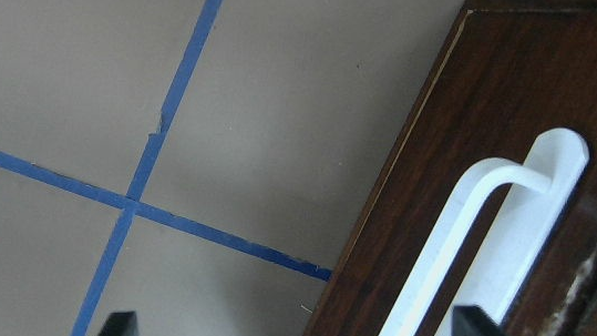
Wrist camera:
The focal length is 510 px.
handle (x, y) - (503, 256)
